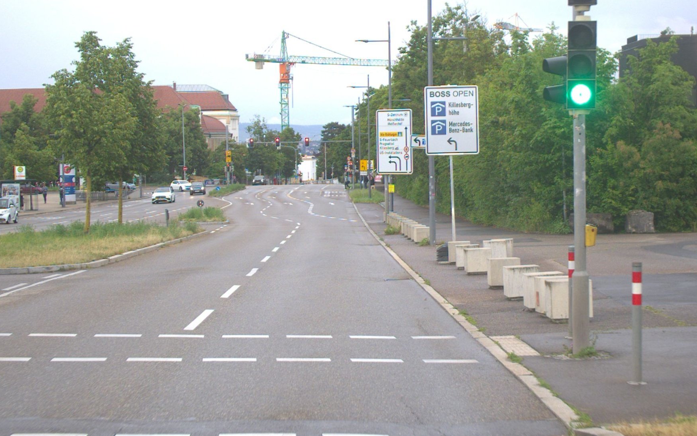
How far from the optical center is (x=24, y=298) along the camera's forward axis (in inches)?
779

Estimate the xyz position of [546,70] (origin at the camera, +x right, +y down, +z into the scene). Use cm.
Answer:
(700, -516, 4838)

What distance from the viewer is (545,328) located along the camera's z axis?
1584 cm

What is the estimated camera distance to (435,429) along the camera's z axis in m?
9.39

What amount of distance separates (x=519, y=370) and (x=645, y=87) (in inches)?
1483

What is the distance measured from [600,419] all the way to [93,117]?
118 ft

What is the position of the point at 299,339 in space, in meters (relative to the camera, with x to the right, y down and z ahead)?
(-0.54, 1.33, 15.20)

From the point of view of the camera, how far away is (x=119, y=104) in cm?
4351

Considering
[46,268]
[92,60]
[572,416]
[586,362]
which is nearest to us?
[572,416]

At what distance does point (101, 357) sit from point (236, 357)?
1288 mm

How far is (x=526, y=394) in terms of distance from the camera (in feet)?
36.0

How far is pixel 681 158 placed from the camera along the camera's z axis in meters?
44.9

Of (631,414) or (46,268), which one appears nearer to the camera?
(631,414)

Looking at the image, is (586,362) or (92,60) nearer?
(586,362)

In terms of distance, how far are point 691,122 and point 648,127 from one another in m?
1.98

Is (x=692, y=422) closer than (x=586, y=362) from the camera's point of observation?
Yes

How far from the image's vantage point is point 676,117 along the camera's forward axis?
1818 inches

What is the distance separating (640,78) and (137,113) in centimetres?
1684

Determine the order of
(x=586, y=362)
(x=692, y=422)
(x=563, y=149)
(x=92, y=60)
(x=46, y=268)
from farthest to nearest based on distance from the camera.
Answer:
1. (x=563, y=149)
2. (x=92, y=60)
3. (x=46, y=268)
4. (x=586, y=362)
5. (x=692, y=422)

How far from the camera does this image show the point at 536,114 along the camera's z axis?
48022 millimetres

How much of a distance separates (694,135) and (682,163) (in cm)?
281

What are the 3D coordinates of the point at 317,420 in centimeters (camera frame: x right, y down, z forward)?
(-21, 139, 951)

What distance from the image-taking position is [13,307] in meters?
18.7
